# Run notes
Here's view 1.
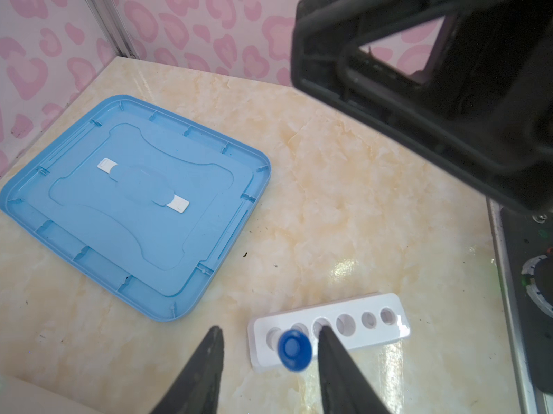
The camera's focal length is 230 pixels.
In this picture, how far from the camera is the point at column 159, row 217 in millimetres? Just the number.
308
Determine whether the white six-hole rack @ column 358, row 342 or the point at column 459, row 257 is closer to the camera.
white six-hole rack @ column 358, row 342
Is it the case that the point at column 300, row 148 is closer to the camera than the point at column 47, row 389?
no
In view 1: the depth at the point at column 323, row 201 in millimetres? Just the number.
328
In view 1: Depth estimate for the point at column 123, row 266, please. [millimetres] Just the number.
278
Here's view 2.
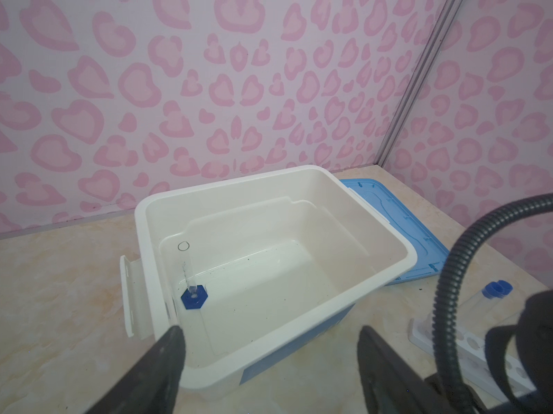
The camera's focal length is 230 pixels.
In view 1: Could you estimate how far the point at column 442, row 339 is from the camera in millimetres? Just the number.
254
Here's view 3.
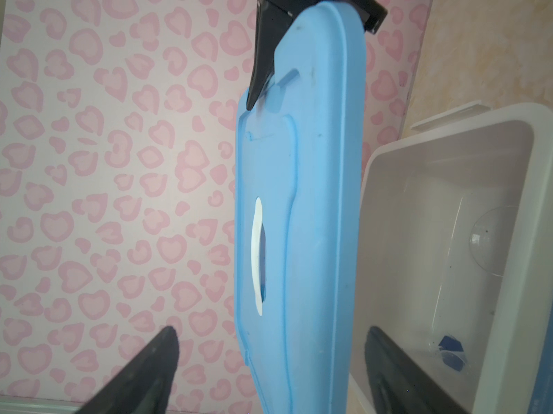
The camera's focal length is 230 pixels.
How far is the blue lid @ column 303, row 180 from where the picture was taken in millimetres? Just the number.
122
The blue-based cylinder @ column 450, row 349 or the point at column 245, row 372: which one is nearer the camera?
blue-based cylinder @ column 450, row 349
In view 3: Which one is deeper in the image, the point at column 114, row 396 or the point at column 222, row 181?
point at column 222, row 181
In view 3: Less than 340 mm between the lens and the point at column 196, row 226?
no
